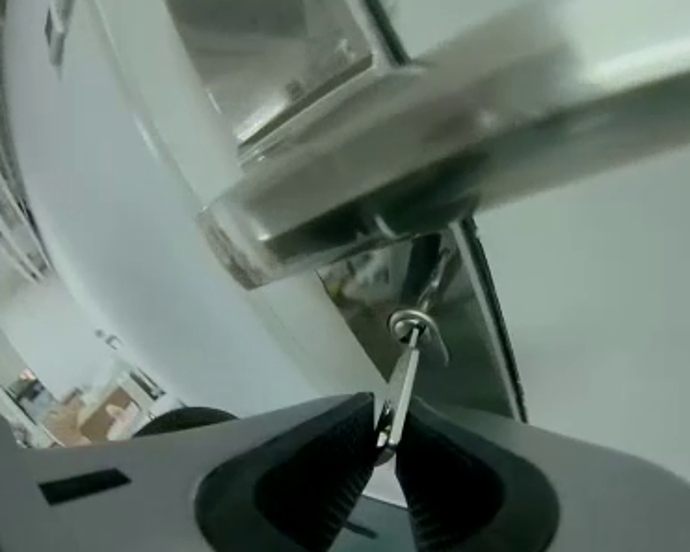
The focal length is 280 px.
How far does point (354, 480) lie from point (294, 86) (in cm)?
14.0

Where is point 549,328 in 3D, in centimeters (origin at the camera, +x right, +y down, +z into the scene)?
(8.8, 2.4, 10.2)

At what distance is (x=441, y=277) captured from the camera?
116mm

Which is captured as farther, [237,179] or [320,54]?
[237,179]

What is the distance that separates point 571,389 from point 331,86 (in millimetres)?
177

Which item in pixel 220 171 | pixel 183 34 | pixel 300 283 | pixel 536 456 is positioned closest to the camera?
pixel 536 456

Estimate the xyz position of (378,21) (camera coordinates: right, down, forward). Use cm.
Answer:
(0.7, -7.2, 6.2)

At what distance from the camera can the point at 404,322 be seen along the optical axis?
126 millimetres

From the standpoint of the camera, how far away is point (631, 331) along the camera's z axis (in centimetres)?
8.4

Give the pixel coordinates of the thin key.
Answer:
[400,378]

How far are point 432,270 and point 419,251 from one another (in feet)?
0.038

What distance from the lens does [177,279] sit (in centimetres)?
43.5

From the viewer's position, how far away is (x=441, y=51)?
0.064 meters

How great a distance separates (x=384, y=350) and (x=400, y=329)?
2.2 centimetres

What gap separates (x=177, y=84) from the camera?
11.0 cm

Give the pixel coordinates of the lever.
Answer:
[586,67]

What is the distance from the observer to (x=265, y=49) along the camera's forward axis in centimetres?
7.7

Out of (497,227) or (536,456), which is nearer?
(536,456)

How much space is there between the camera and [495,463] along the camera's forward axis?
0.181ft
